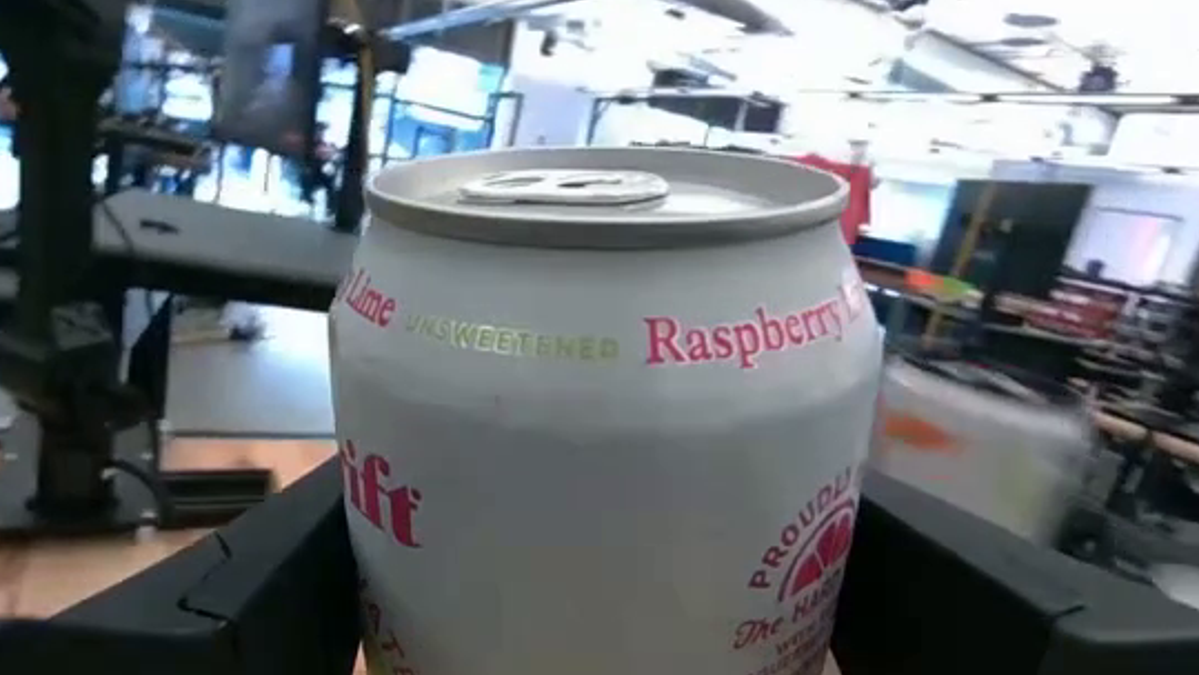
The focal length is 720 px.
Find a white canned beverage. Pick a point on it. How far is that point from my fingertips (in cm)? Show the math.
Where the fingertips would meet: at (595, 469), depth ≈ 10.9 cm
White canned beverage: at (607, 338), depth ≈ 6.3 cm
Forward = object depth - fingertip depth = 6.3 - 10.9 = -4.6 cm
Right of the fingertips ≈ -0.3 cm
Down from the fingertips ≈ -1.9 cm
Total distance = √(forward² + right² + down²) = √((-4.6)² + (-0.3)² + (-1.9)²) = 5.0 cm
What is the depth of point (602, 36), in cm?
528.2
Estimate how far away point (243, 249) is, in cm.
108.9
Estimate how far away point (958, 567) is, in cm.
6.8
